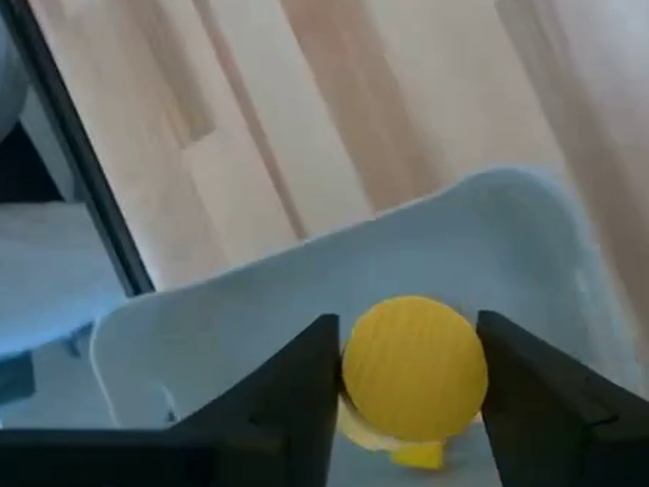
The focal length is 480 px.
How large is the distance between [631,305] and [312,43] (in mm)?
196

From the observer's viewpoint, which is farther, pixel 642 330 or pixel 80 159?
pixel 80 159

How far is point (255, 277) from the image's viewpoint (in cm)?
25.6

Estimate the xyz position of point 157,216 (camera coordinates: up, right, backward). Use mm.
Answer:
(15, -97, -286)

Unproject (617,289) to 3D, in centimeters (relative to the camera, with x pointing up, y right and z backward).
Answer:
(-2.1, 13.3, -20.7)

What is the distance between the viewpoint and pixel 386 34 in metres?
0.229

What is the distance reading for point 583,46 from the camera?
0.200 m

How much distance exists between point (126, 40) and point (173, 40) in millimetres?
31

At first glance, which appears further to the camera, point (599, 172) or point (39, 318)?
point (39, 318)

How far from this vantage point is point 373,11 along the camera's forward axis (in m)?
0.229

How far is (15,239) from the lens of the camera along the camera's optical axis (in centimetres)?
64.9

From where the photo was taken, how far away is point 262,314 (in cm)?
25.8

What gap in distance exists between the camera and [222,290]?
253 mm

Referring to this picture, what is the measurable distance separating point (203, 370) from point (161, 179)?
0.111 metres

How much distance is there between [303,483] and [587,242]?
0.622ft

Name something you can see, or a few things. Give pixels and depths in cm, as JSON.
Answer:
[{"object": "yellow round block", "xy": [414, 364], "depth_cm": 8.9}]

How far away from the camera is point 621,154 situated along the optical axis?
0.657 feet

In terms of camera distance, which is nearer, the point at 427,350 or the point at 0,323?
the point at 427,350
